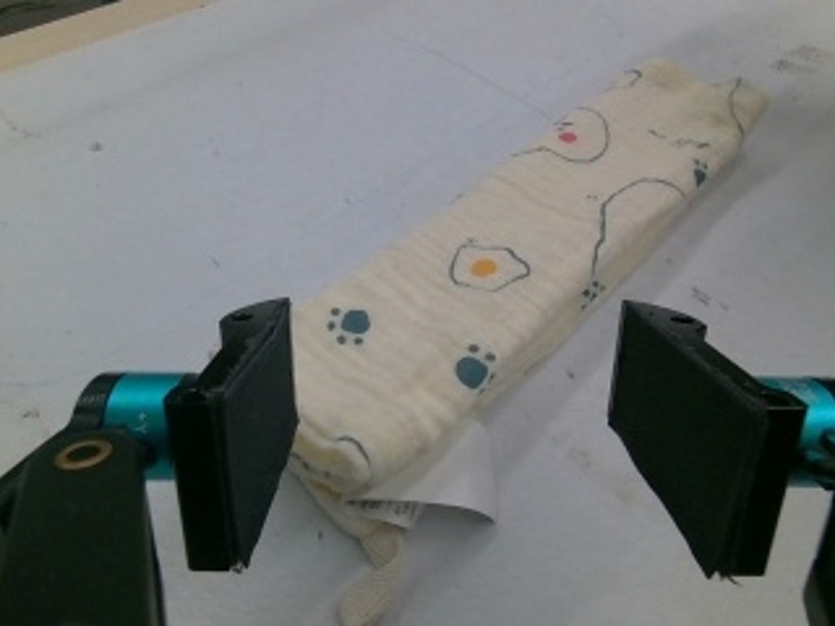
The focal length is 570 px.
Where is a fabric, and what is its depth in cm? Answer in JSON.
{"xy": [421, 335], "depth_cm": 18.5}
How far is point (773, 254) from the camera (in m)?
0.255
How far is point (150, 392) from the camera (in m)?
0.078
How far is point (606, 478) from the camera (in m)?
0.186
